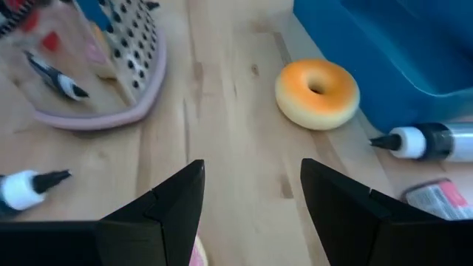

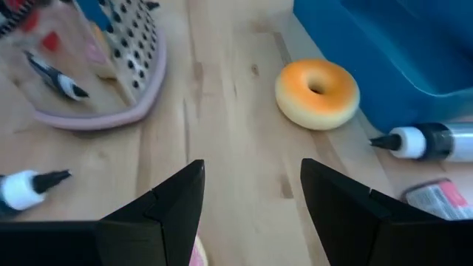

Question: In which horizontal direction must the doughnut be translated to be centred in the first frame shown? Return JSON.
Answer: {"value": "left"}

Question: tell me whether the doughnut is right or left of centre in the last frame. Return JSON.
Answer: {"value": "right"}

